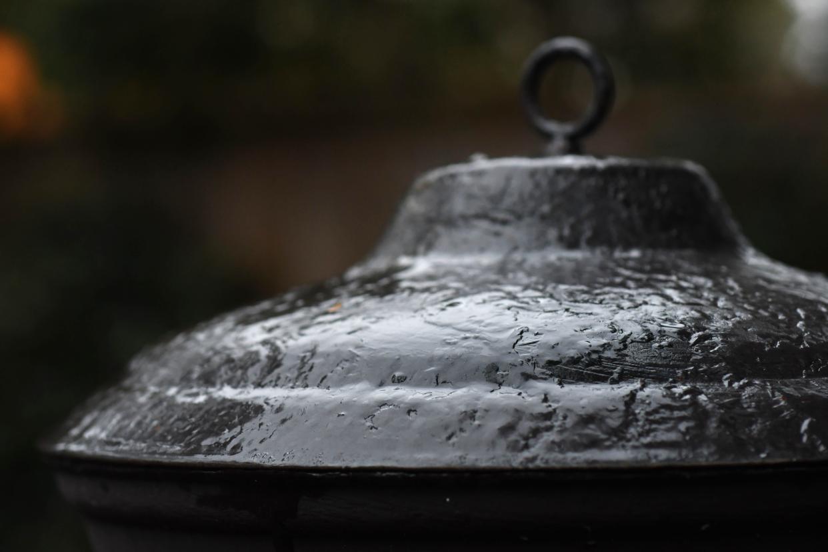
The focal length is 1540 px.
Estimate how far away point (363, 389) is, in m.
0.397
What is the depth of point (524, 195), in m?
0.466
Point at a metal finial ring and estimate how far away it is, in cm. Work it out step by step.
Location: (599, 95)
Endpoints: (567, 153), (568, 37)
Apparent size = √((568 − 567)² + (153 − 37)²) = 116 px
Physical size ≈ 3.7 cm
Distance from the camera = focal length × physical size / apparent size = 1540 × 3.7 / 116 = 49.1 cm
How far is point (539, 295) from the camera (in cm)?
41.7
